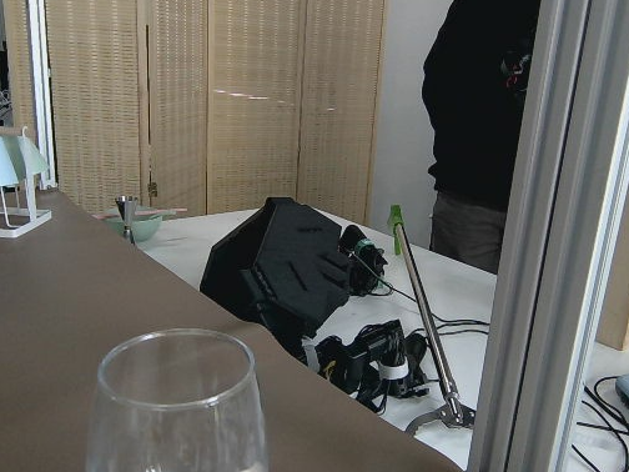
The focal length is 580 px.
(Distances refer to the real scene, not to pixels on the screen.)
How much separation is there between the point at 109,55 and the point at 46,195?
0.642 meters

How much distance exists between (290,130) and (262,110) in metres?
0.149

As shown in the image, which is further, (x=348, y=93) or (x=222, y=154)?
(x=348, y=93)

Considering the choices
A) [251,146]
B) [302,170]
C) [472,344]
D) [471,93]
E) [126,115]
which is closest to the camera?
[472,344]

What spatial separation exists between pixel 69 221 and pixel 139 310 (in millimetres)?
430

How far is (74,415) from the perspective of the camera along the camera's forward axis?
1.754 ft

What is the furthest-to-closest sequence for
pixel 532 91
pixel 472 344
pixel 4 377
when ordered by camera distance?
pixel 472 344, pixel 4 377, pixel 532 91

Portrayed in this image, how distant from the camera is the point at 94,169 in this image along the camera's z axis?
1.795 metres

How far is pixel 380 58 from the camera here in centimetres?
251.5

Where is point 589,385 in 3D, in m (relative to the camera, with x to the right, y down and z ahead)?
(0.402, 0.218, 0.828)

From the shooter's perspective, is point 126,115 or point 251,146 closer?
point 126,115

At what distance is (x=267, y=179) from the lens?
236.3 cm

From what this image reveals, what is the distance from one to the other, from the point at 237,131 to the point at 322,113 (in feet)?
1.295

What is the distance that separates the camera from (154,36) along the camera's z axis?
177.6 cm

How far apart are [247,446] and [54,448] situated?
32.7 centimetres

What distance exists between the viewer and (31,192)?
104.4 cm

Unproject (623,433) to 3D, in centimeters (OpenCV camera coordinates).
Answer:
(39.0, 25.0, 71.4)

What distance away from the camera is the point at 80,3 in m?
1.665

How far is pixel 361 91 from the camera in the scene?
2497 millimetres

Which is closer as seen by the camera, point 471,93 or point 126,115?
point 471,93

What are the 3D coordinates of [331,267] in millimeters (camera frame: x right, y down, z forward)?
(26, 49, 888)

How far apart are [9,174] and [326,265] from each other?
55.7 cm

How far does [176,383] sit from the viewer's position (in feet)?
0.900
